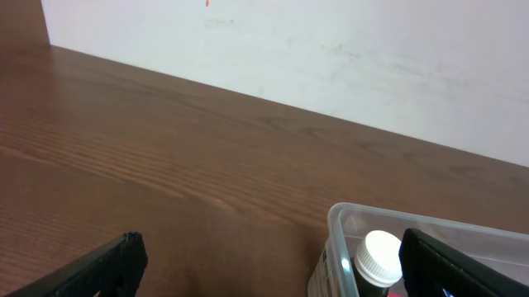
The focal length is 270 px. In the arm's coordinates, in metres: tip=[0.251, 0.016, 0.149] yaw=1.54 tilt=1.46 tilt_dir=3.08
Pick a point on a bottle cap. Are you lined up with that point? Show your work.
Bottle cap: at (382, 253)
Spot straight below the gripper: below the image
Offset right in the image ≈ 0.085 m
Offset up in the image ≈ 0.042 m
Image right, in the arm's axes = (cos(yaw), sin(yaw)) = (cos(1.54), sin(1.54)) = (0.031, 1.000)
Image up, in the arm's axes = (-sin(yaw), cos(yaw)) = (-1.000, 0.031)
Move = offset right · image right + offset up · image up = 0.085 · (0.031, 1.000) + 0.042 · (-1.000, 0.031) = (-0.039, 0.086) m
Goal = tip + move = (0.251, 0.016) + (-0.039, 0.086) = (0.212, 0.102) m
Length of the move = √((-0.039)² + 0.086²) = 0.094 m
Lined up (within 0.02 m)? 0.094 ≥ 0.02, so no
